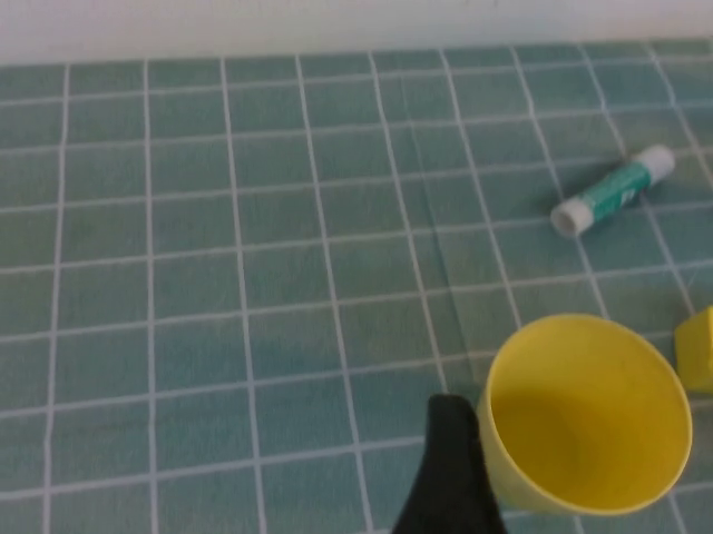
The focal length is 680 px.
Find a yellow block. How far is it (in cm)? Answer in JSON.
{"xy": [694, 334], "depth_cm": 33.7}
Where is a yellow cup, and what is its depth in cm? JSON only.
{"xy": [585, 412], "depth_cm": 32.2}
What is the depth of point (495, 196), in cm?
40.0
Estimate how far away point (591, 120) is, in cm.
43.2
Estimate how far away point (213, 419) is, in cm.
32.8
